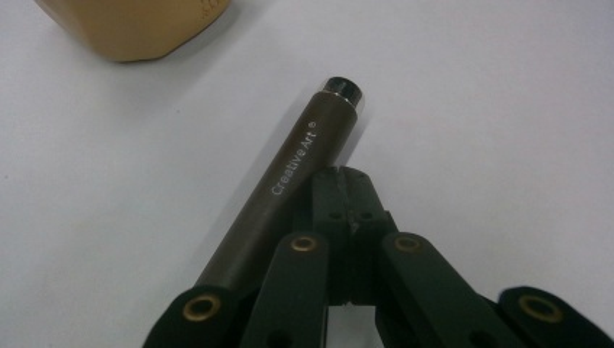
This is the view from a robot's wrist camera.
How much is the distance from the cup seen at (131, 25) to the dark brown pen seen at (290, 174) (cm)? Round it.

about 9cm

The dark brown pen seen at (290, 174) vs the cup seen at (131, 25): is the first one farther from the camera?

nope

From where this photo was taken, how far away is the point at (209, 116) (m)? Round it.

about 0.13m

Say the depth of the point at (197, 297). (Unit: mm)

about 59mm

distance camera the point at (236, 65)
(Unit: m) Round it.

about 0.14m

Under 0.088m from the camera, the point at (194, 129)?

nope

